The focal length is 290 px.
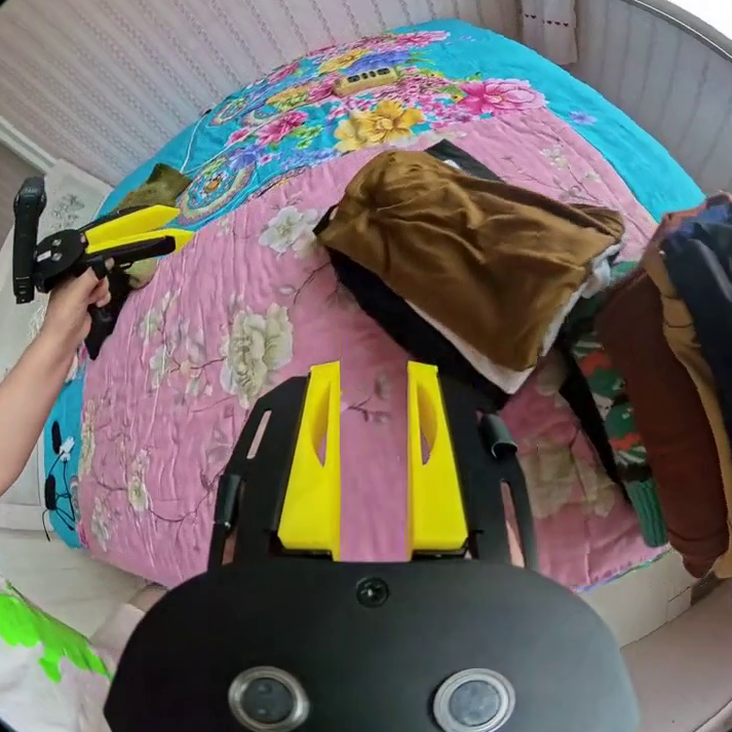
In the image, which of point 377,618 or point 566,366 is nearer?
point 377,618

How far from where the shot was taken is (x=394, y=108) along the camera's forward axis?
604 mm

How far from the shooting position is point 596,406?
0.289 meters

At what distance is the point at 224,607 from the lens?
4.0 centimetres

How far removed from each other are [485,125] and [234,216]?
67.3 centimetres

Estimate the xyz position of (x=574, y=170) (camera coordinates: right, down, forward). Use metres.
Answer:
(0.419, -0.396, 0.410)

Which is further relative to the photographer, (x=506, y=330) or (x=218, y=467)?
(x=218, y=467)

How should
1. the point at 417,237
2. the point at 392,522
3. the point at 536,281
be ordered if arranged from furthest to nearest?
the point at 392,522, the point at 417,237, the point at 536,281

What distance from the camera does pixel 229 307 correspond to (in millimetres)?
571

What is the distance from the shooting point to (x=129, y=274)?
69.8 cm

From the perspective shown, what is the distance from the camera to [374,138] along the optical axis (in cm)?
59.2

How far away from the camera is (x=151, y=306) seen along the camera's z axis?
68.2cm

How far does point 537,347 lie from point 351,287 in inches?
12.12

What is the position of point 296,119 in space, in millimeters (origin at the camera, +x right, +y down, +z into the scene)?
(-233, -807, 730)

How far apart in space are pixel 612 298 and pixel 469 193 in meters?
0.204

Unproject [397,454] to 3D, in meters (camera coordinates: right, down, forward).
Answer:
(0.044, 0.123, 0.392)

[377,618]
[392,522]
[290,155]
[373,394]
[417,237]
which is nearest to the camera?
[377,618]

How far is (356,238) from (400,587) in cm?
41.2

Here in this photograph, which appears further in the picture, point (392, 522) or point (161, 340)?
point (161, 340)

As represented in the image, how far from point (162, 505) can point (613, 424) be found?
821 mm

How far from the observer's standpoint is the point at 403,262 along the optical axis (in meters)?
0.340

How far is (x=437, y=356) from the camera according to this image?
14.18 inches

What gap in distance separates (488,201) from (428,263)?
0.340 ft
